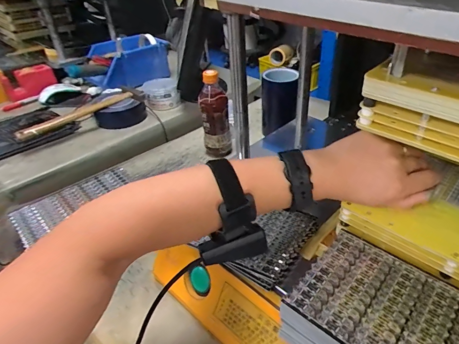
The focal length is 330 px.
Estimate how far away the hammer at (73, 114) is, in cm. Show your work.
Edge pixels: (15, 133), (141, 91)
Actual size across the line of sight ~ 34.3 cm
Size in the image = sqrt((141 - 15)**2 + (133 - 91)**2) = 133 px
Distance from the camera = focal length * actual size / size in the image = 330 * 34.3 / 133 = 85.1 cm
